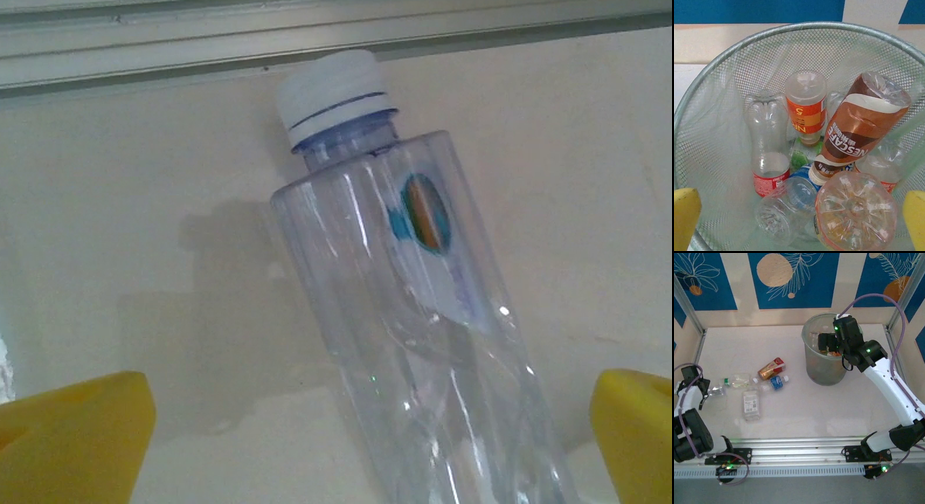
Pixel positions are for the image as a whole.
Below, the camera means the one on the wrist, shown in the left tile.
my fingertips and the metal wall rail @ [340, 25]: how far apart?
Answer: 13.5 centimetres.
